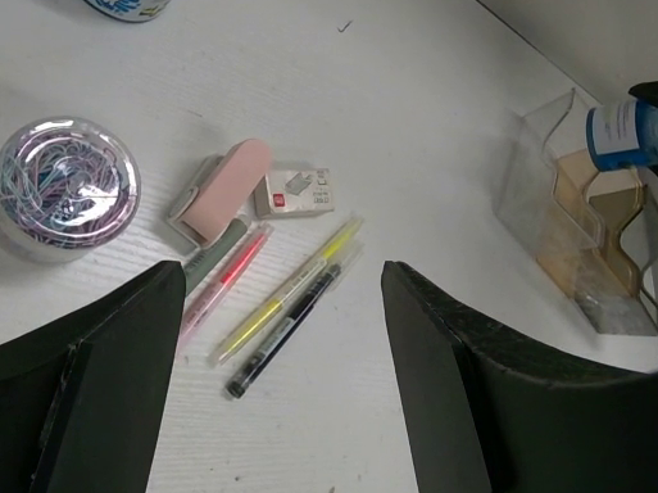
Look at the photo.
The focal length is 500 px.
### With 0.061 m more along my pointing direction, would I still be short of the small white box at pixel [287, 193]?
Yes

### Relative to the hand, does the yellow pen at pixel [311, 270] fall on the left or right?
Should be right.

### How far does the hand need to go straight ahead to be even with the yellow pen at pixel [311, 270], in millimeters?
The yellow pen at pixel [311, 270]: 104 mm.

